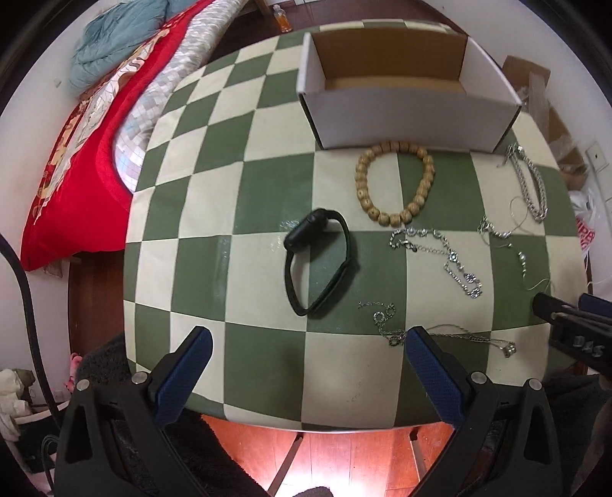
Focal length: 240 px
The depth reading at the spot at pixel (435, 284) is 6.0 in.
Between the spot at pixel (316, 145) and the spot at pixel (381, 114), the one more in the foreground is the spot at pixel (381, 114).
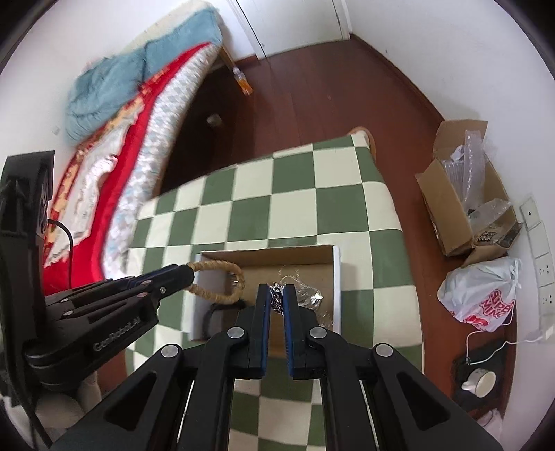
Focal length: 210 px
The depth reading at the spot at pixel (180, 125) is 29.1 in.
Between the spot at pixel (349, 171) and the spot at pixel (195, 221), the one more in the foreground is the spot at pixel (349, 171).
